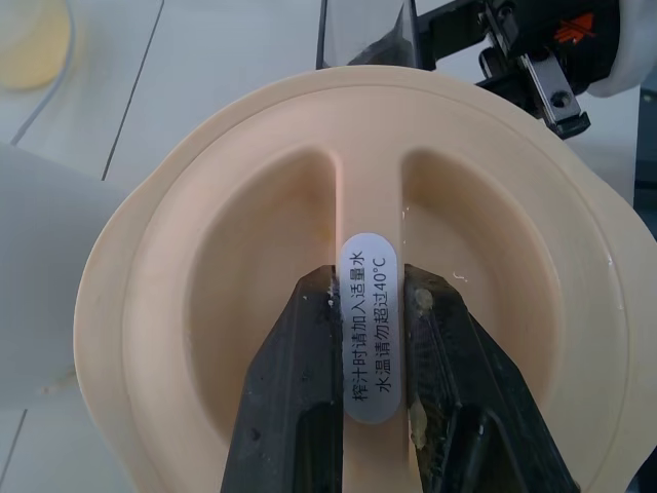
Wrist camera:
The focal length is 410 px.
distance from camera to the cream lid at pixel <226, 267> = 10.5 cm
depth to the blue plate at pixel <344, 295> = not in this picture
